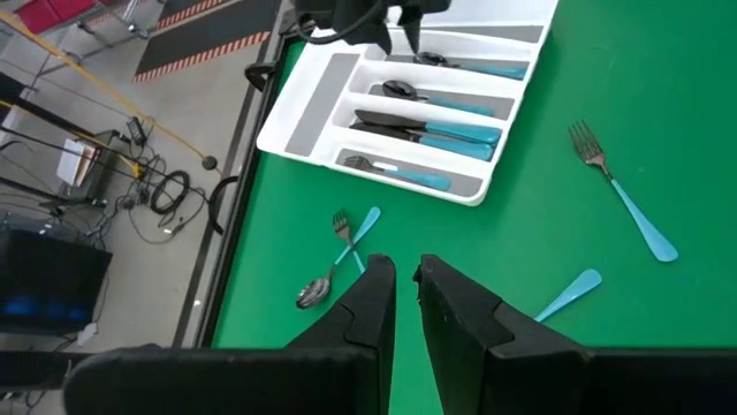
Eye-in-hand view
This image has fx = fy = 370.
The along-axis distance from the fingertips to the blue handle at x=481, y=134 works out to thirty-eight centimetres.
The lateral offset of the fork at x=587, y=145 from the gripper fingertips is twenty-three centimetres right.
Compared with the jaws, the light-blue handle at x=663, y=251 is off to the right.
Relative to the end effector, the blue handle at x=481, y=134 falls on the right.
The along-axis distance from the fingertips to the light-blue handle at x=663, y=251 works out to twenty-two centimetres.
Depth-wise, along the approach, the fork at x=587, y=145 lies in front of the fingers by thirty-two centimetres.
